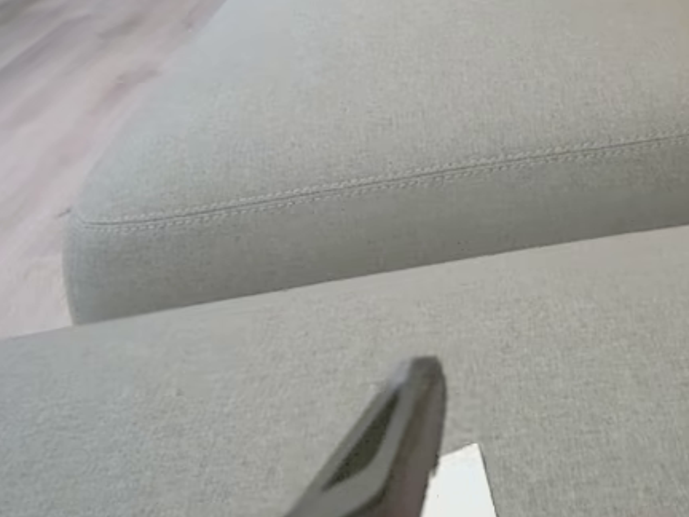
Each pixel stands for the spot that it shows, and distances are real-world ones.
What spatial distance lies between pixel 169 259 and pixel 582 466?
1.382ft

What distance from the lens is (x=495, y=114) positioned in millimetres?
576

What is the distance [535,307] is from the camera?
330 mm

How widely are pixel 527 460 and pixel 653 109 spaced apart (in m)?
0.377

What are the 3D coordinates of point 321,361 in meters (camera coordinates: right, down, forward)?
(-0.009, 0.042, 0.336)

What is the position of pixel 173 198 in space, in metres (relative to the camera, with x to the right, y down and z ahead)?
(-0.114, -0.041, 0.618)

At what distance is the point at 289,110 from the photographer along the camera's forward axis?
25.52 inches

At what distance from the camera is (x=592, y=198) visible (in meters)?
0.536

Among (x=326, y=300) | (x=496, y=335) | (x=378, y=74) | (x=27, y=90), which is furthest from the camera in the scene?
(x=27, y=90)

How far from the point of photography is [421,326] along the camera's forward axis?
0.340 meters

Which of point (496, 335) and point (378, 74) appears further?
point (378, 74)

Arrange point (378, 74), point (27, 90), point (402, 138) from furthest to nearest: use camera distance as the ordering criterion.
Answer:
point (27, 90), point (378, 74), point (402, 138)

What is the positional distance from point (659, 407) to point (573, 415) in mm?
30

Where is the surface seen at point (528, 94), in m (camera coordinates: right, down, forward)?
(0.133, -0.122, 0.580)

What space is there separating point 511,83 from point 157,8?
7.655 feet

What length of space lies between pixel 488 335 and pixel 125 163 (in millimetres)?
419

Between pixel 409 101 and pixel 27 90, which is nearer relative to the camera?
pixel 409 101

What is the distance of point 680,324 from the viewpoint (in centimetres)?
29.0

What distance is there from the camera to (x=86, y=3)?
3.026 metres

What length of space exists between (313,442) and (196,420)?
5.5 centimetres

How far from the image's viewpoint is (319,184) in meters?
0.586

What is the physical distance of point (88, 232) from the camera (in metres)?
0.636

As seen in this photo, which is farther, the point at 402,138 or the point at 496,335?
the point at 402,138
